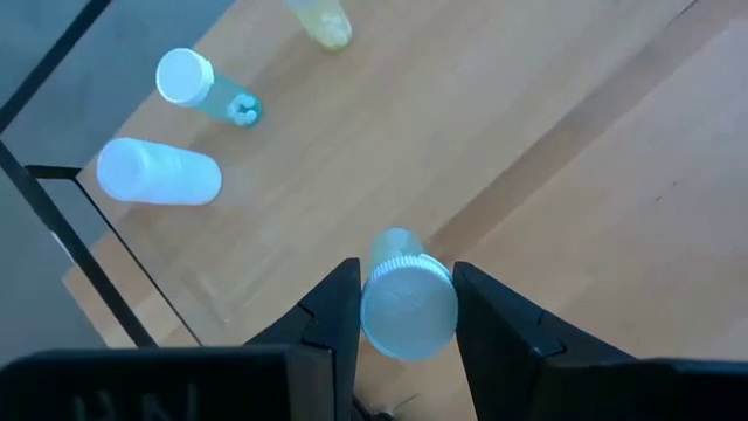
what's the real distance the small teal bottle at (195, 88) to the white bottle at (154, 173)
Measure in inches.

About 1.9 in.

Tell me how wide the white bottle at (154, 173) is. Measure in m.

About 0.032 m.

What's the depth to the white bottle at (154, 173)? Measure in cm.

About 19.0 cm.

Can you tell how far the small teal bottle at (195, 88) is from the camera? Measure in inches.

About 7.0 in.

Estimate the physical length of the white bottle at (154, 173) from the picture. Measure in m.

About 0.065 m.

